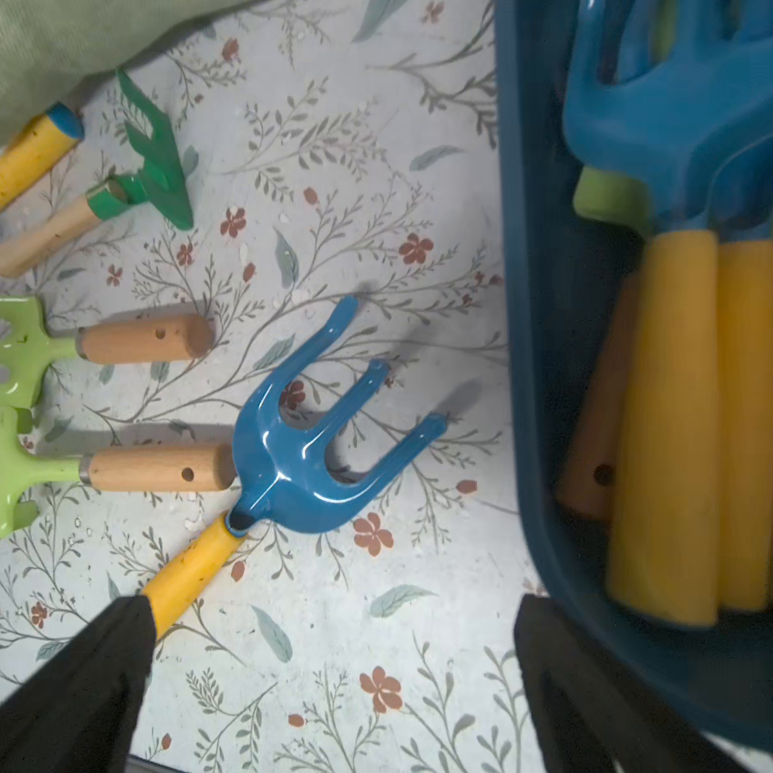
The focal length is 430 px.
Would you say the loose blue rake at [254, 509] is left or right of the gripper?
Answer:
left
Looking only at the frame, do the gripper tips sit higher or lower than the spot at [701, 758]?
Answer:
higher
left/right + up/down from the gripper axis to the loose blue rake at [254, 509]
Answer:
left 3.9 cm and down 5.7 cm
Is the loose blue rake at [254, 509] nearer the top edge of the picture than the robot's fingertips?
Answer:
yes
